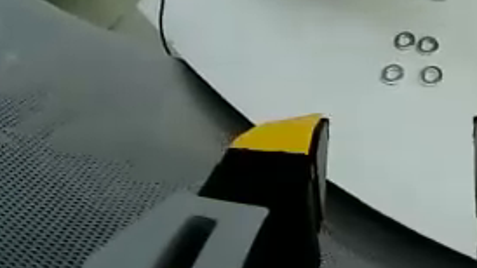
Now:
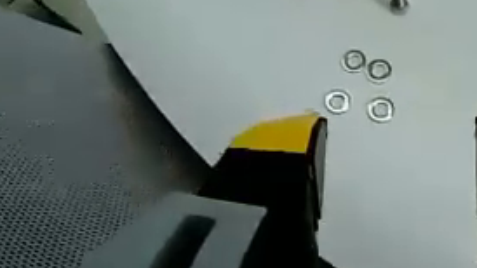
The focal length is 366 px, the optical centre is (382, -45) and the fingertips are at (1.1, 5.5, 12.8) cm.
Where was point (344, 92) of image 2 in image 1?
[398, 65]
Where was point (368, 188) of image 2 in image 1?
[423, 146]
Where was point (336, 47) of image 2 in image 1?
[388, 32]
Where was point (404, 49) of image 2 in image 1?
[447, 26]
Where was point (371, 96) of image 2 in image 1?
[422, 66]
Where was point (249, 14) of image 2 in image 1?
[309, 16]
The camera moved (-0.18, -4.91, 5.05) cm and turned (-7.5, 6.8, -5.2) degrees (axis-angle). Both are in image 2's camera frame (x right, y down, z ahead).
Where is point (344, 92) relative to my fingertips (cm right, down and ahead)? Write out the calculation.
Match in image 1: (398, 65)
Lens distortion: small
Without the rotation = (398, 65) rotated by (7.5, -6.8, 5.2) degrees = (347, 14)
Shift in y = 14 - 92 = -78 px
Pixels from centre = 14 - (-45) = 59 px
Depth = (focal length × move down - pixels from centre × move ahead) / shift = (366 × (-4.91) - 59 × 5.05) / (-78) = (-1797.06 - 297.95) / (-78) = -2095.01 / (-78) = 26.9 cm
Right of the camera ≈ -2.9 cm
Down from the camera ≈ 10.6 cm
From the fingertips = (right, down, depth) - fingertips = (-2.9, 10.6, 26.9) - (1.1, 5.5, 12.8) = (-4.0, 5.1, 14.1) cm
Between the fingers? no
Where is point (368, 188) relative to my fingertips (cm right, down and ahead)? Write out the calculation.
Match in image 1: (423, 146)
Lens distortion: too large to triangulate
Estimated depth ≈ 20.9 cm
Right of the camera ≈ -1.0 cm
Down from the camera ≈ 15.6 cm
From the fingertips = (right, down, depth) - fingertips = (-1.0, 15.6, 20.9) - (1.1, 5.5, 12.8) = (-2.1, 10.1, 8.1) cm
Between the fingers? no
